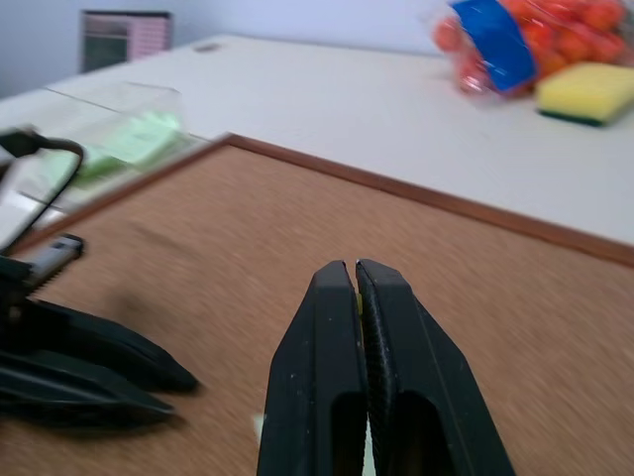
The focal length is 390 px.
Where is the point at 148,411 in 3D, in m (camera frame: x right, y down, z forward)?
(-0.064, 0.067, 0.150)

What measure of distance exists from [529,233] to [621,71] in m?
0.271

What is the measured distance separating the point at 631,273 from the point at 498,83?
0.897 ft

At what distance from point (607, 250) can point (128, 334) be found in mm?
244

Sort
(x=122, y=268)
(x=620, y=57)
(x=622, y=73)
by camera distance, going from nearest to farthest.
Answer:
(x=122, y=268) → (x=622, y=73) → (x=620, y=57)

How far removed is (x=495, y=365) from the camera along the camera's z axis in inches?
6.34

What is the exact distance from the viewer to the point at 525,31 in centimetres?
40.3

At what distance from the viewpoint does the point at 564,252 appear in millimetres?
210

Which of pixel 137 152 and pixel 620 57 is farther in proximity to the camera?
pixel 620 57

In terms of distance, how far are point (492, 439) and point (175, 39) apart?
1034 millimetres

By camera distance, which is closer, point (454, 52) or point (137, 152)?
point (137, 152)

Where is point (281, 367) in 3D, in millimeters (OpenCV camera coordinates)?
(-5, 21, 65)

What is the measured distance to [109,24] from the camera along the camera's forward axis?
884 millimetres

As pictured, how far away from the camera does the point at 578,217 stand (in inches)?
9.71

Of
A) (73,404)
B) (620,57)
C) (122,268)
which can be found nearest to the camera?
(73,404)

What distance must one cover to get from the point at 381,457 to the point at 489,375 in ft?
0.370

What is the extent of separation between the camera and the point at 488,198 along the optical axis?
27.2cm

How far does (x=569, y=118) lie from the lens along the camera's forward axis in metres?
0.363

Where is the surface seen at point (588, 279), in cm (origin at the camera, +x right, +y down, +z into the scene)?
(13.9, 2.0, 19.3)

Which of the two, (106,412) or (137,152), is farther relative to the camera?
(137,152)

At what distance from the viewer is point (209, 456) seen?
5.62 inches

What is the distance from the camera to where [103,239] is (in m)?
0.261

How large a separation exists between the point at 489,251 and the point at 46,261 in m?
0.221
